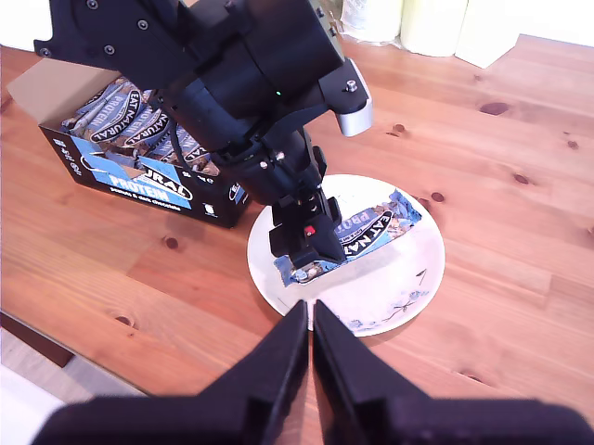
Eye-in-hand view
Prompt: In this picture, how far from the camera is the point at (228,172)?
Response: about 0.300 m

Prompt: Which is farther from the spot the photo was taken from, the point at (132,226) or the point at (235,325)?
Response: the point at (132,226)

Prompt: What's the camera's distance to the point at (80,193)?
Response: about 0.535 m

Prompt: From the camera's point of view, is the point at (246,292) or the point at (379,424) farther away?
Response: the point at (246,292)

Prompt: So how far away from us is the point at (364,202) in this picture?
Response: about 0.484 m

